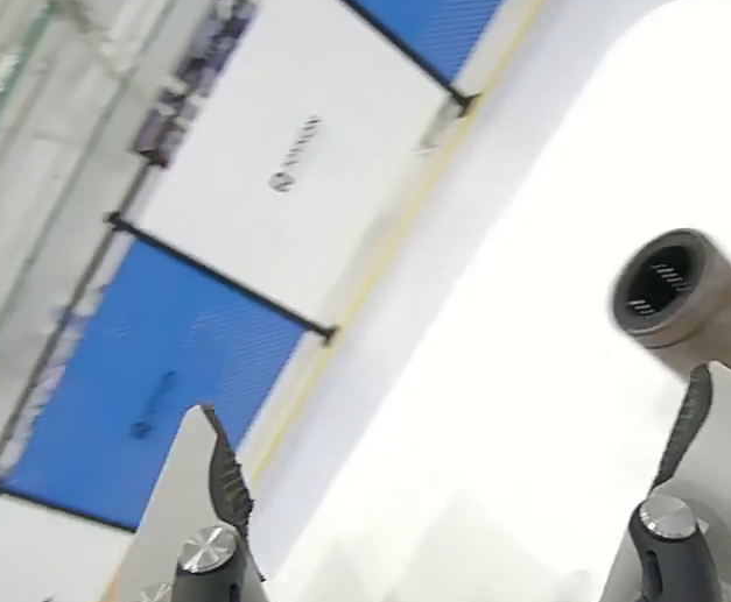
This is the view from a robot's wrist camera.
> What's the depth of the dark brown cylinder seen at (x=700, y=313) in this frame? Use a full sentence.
The dark brown cylinder seen at (x=700, y=313) is at a depth of 0.7 feet.
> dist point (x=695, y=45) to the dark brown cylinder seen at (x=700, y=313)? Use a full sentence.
From point (x=695, y=45) to the dark brown cylinder seen at (x=700, y=313) it is 1.0 feet.
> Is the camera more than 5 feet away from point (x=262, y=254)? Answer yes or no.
yes
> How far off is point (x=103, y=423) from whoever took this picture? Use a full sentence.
The estimated depth of point (x=103, y=423) from the camera is 9.8 feet.
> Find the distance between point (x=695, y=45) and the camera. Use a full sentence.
The distance from the camera to point (x=695, y=45) is 1.3 feet.
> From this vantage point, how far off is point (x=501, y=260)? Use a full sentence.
From where the picture was taken, point (x=501, y=260) is about 1.7 feet away.
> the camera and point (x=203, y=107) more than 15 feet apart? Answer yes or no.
no
